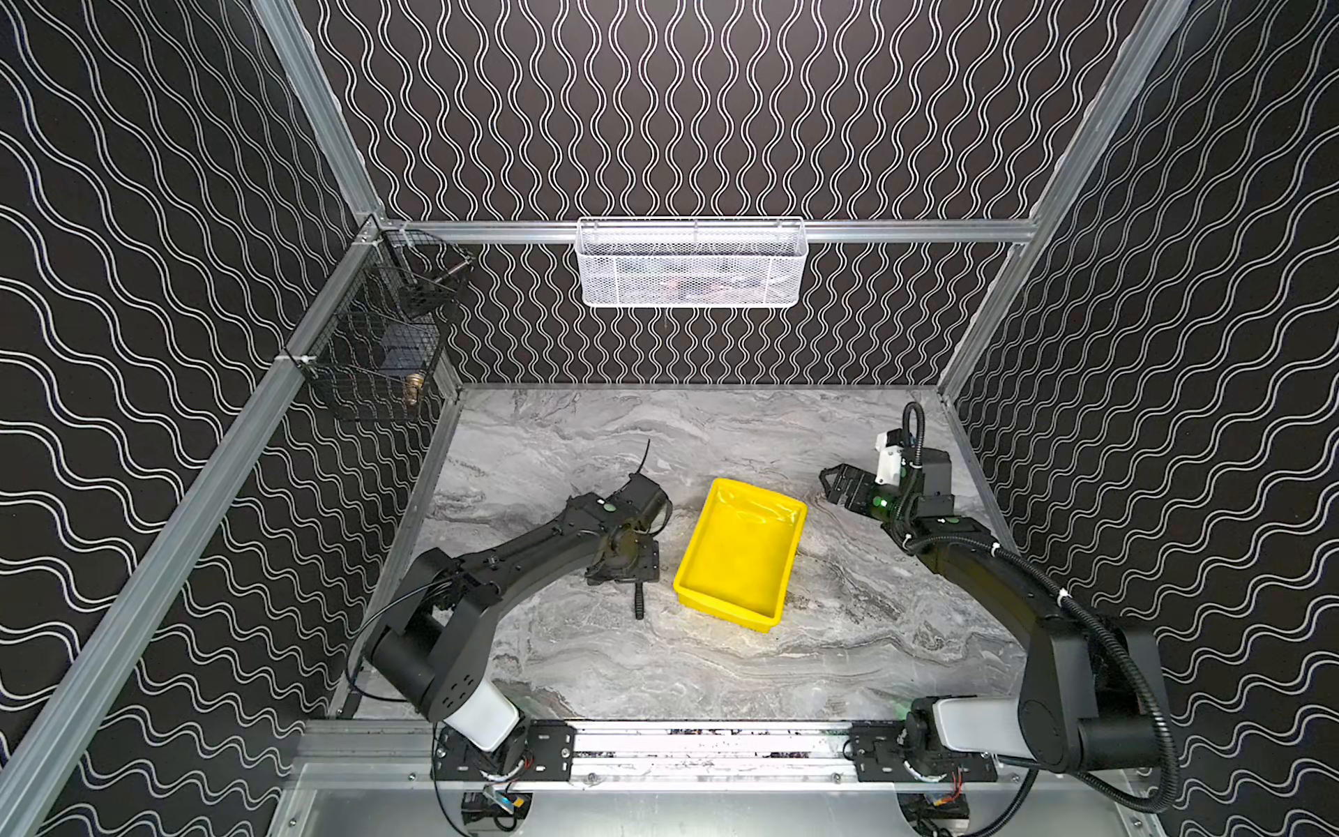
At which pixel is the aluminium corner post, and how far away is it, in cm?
(1027, 257), 97.2 cm
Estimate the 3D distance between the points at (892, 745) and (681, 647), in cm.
33.9
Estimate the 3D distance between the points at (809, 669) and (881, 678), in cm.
11.2
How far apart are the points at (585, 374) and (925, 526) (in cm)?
84.2
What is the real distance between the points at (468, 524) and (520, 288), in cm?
49.1
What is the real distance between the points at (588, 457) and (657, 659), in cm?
43.7
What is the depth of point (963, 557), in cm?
59.7
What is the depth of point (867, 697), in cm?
81.5
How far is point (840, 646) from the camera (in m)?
0.866
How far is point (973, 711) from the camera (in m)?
0.591
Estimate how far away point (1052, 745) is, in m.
0.449
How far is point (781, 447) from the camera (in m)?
1.120
